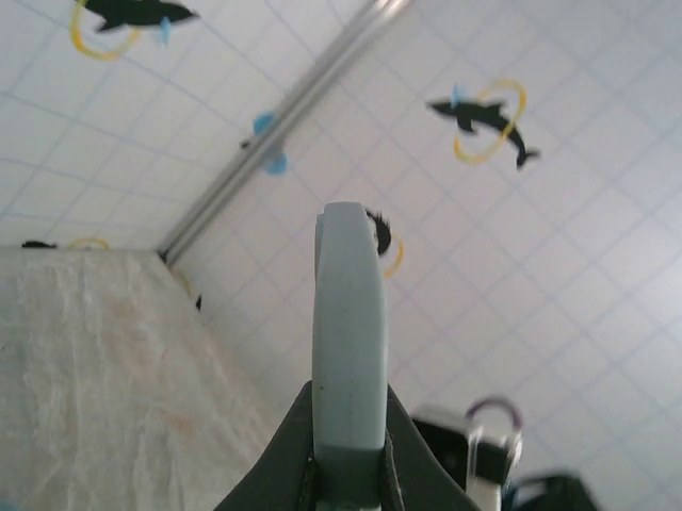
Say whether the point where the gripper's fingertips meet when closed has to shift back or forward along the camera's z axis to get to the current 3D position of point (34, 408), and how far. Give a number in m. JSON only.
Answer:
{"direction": "forward", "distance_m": 0.311}

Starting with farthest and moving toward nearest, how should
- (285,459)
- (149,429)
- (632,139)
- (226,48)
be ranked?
(632,139) > (226,48) > (149,429) > (285,459)

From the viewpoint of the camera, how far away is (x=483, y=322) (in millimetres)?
647

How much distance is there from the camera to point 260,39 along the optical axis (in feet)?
1.891

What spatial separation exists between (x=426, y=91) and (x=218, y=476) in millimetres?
632

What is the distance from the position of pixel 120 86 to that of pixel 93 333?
30.4cm

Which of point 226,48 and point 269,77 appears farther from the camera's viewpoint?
point 269,77

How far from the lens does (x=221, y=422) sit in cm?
57.7

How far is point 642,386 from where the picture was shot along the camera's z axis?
581 mm

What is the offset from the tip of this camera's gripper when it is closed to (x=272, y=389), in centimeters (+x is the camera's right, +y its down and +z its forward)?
(-12.4, 20.6, 66.3)

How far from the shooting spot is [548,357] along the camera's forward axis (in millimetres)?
619

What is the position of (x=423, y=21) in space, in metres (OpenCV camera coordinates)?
(0.136, -0.383, 0.673)

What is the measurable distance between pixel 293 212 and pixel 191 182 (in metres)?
0.182

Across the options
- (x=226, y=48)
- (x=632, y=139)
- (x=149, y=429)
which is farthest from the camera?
(x=632, y=139)

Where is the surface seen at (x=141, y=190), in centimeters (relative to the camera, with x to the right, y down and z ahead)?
(-30.9, -10.5, 64.6)

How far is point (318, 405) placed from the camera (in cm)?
7.0

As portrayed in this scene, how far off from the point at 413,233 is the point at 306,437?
0.630m

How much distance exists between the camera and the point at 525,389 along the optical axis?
62.8cm

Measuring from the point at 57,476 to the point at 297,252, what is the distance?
460mm

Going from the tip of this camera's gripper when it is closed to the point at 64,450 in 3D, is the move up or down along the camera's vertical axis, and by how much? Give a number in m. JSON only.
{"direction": "down", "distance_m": 0.153}

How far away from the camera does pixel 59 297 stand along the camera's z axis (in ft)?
1.723

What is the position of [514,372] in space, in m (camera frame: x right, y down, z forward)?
(0.266, 0.175, 0.633)

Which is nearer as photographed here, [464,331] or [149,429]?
[149,429]

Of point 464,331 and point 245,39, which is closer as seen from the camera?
point 245,39

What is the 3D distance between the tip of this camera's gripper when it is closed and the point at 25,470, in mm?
416

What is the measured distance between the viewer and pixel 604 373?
0.596 meters

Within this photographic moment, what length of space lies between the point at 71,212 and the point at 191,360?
0.270 meters
